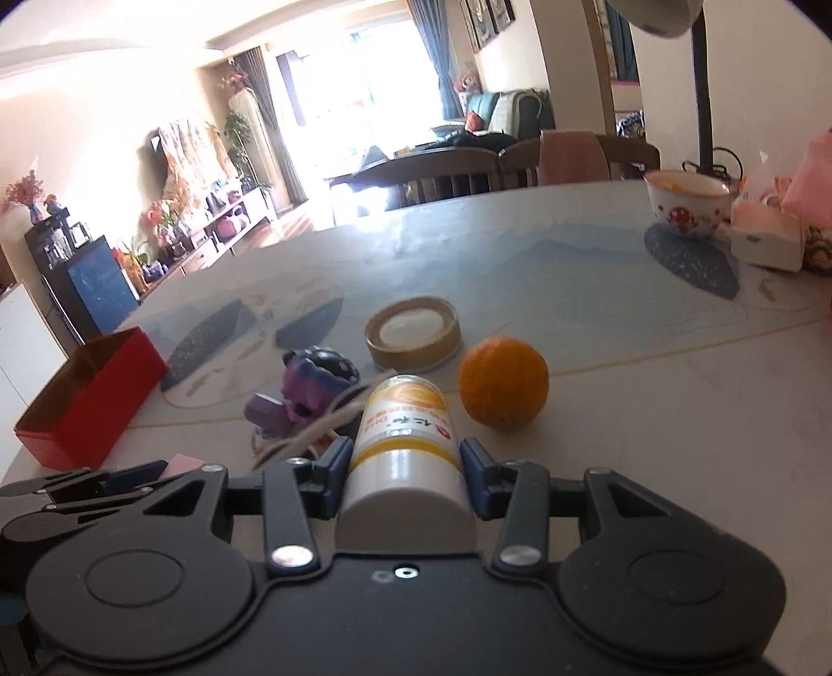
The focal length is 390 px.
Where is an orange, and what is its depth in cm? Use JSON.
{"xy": [504, 376], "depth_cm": 19.9}
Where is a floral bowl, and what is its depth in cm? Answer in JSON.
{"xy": [691, 203], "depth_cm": 31.8}
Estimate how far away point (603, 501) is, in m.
0.071
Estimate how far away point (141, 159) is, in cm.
249.5
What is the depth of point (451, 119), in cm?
397.6
